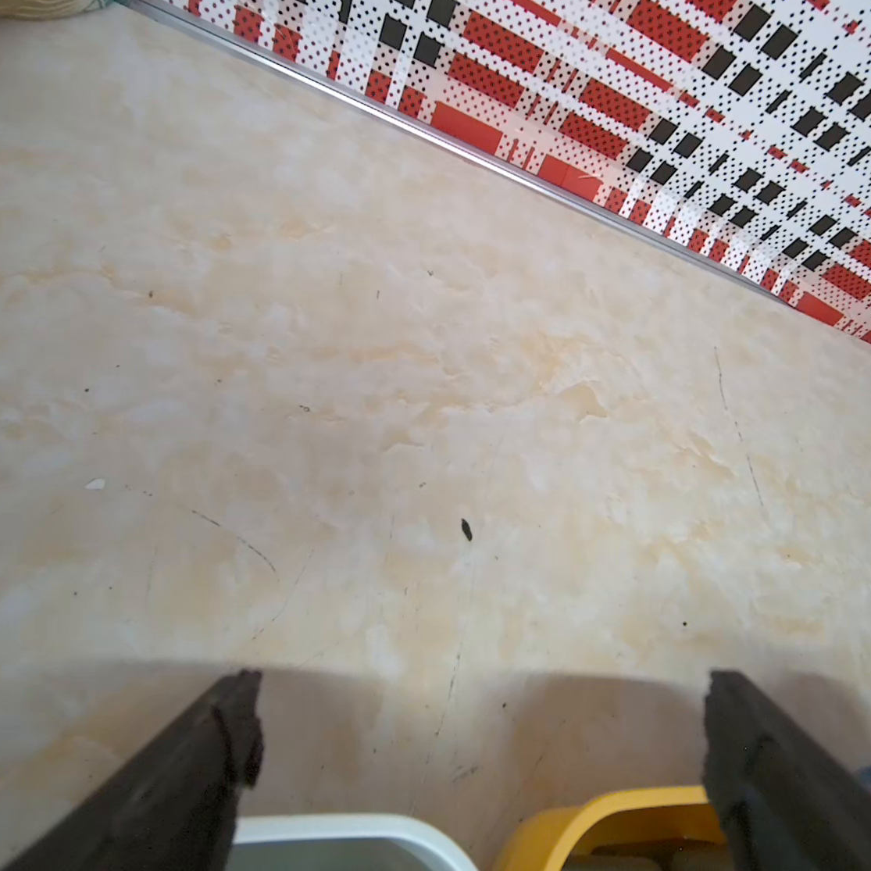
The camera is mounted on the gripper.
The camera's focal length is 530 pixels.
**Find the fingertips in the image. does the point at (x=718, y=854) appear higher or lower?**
lower

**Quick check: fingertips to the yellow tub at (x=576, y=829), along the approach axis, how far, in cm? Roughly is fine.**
around 5 cm

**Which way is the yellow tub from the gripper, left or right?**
right

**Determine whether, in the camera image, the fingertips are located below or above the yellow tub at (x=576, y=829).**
above

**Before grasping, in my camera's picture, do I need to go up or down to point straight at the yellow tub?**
down

